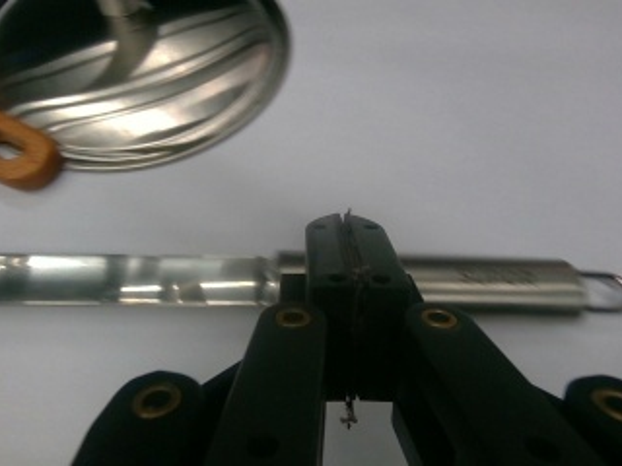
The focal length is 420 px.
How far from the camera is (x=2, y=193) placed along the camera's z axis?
0.157 meters

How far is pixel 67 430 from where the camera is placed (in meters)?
0.125

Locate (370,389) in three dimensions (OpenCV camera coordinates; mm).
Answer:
(12, 31, 83)

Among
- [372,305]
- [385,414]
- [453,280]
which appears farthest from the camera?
[453,280]

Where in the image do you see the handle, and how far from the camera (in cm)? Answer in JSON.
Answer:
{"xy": [488, 282], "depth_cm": 14.2}

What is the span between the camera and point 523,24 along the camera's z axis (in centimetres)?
22.5

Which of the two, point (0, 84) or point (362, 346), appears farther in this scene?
point (0, 84)

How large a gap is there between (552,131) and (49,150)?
0.701 ft

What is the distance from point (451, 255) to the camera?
0.161m

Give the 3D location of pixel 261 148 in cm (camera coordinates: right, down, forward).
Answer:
(-2.1, -3.5, 17.6)

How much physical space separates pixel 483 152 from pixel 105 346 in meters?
0.167

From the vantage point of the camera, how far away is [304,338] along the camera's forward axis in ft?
0.227

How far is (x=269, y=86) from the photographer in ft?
0.623

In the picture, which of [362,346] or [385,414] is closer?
[362,346]

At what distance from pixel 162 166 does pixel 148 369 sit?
0.079 metres

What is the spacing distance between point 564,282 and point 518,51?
0.132 m

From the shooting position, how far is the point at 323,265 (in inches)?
3.50

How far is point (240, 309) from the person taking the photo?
14.5 centimetres
